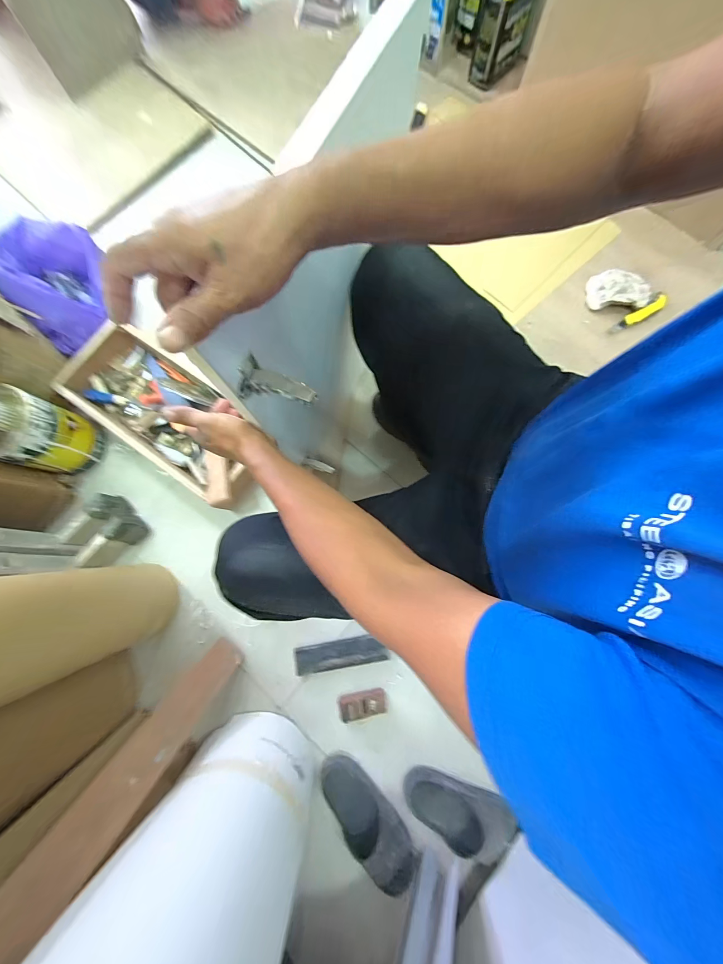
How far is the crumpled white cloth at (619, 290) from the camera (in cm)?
88.0
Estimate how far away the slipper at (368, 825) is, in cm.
66.2
